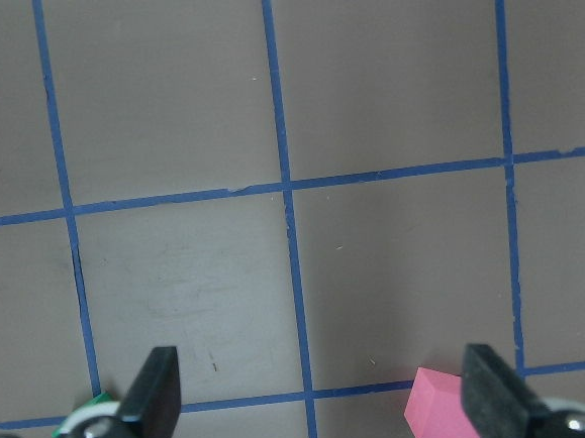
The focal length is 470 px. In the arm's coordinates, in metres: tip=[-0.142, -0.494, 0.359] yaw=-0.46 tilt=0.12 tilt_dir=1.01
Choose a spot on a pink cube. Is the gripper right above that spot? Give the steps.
Pink cube: at (437, 421)
Spot straight below the gripper: (300, 248)
Error right in the picture: about 0.133 m
Error up in the picture: about -0.170 m
Picture right, in the arm's axes = (cos(yaw), sin(yaw)) = (cos(-0.46), sin(-0.46)) = (0.896, -0.444)
Picture up, in the arm's axes = (-sin(yaw), cos(yaw)) = (0.444, 0.896)
Move = error right * picture right + error up * picture up = 0.133 * (0.896, -0.444) + (-0.170) * (0.444, 0.896) = (0.044, -0.211) m
Target = tip + move = (-0.142, -0.494) + (0.044, -0.211) = (-0.098, -0.705) m
Length of the move = sqrt(0.044^2 + (-0.211)^2) = 0.216 m
Lined up (within 0.02 m)? 0.216 >= 0.02, so no
